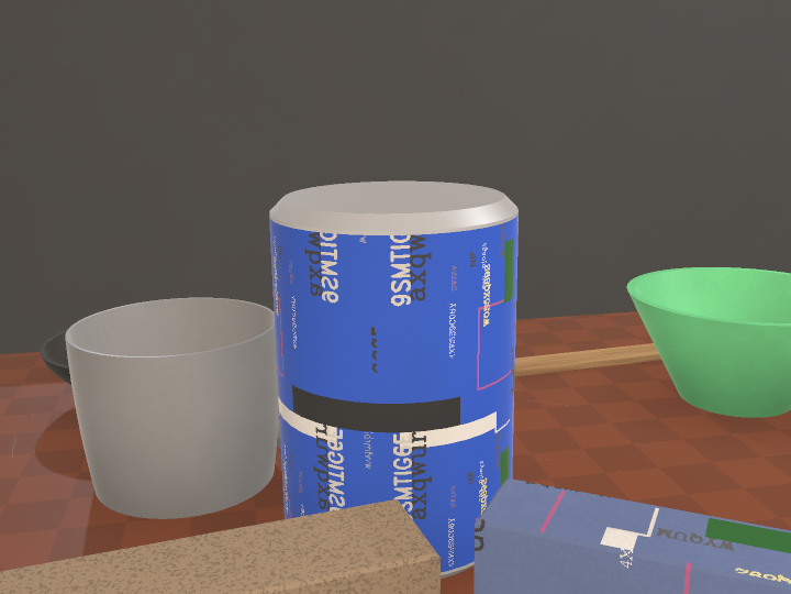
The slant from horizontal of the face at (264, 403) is 87 deg.
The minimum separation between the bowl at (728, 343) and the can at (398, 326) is 4.0 inches.
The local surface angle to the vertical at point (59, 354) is 36 deg.
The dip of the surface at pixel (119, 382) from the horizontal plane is 89 deg.
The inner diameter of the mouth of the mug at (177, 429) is 2.8 inches.
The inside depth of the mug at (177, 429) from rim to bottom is 2.1 inches.
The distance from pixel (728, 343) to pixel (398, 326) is 6.9 inches.
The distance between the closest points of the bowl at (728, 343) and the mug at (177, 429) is 5.0 inches.
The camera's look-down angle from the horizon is 15 deg.
